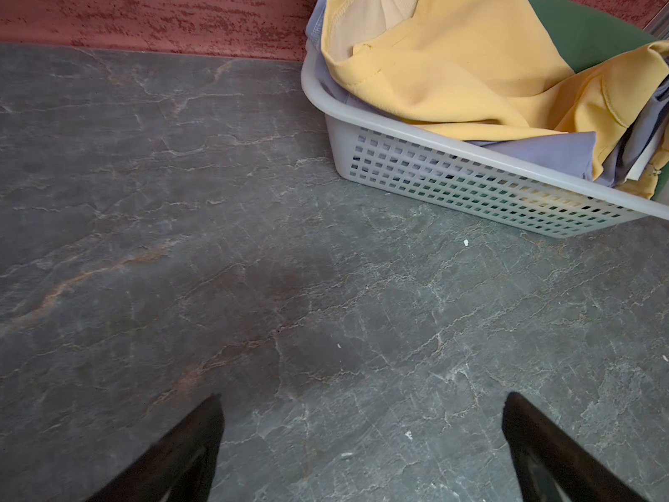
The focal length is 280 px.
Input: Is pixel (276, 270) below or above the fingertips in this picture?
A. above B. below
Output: A.
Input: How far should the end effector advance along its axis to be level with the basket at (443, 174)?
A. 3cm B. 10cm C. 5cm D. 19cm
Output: D.
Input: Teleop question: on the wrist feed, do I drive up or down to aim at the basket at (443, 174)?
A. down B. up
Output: B.
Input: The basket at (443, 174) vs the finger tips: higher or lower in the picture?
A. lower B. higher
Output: B.
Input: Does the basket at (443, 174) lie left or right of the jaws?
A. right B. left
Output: A.
